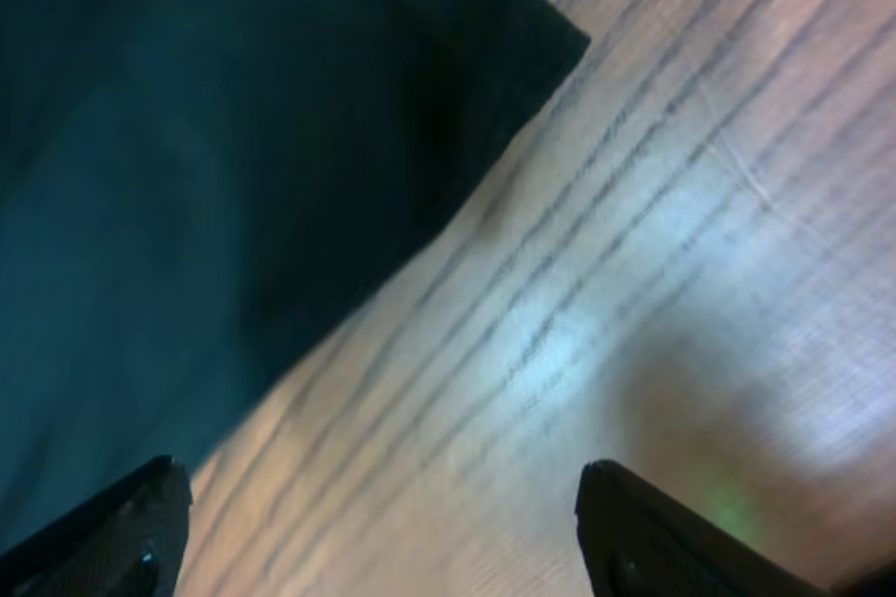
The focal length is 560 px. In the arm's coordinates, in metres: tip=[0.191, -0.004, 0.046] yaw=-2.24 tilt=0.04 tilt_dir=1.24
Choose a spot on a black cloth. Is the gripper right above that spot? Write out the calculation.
Black cloth: pixel (158, 154)
Going straight down, the gripper lands at: (392, 326)
Gap right in the picture: about -0.055 m
Gap up in the picture: about 0.043 m
Picture right, in the arm's axes = (cos(yaw), sin(yaw)) = (cos(-2.24), sin(-2.24)) = (-0.620, -0.784)
Picture up, in the arm's axes = (-sin(yaw), cos(yaw)) = (0.784, -0.620)
Move = gap right * picture right + gap up * picture up = -0.055 * (-0.620, -0.784) + 0.043 * (0.784, -0.620) = (0.068, 0.016) m
Goal = tip + move = (0.191, -0.004) + (0.068, 0.016) = (0.259, 0.012) m
Distance to move = sqrt(0.068^2 + 0.016^2) = 0.070 m
Lined up (within 0.02 m)? 0.070 >= 0.02, so no
